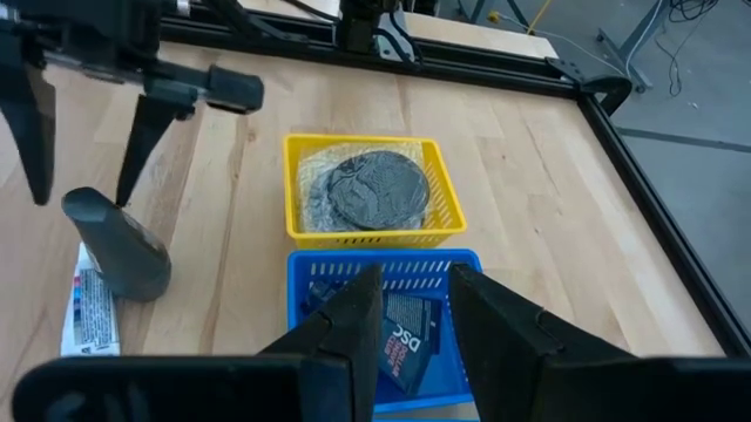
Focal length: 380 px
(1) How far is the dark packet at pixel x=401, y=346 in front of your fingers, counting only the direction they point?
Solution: 5.0 in
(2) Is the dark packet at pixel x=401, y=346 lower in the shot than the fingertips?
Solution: yes
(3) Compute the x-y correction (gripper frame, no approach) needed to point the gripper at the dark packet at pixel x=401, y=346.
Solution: 0.3 in to the right; 5.1 in down
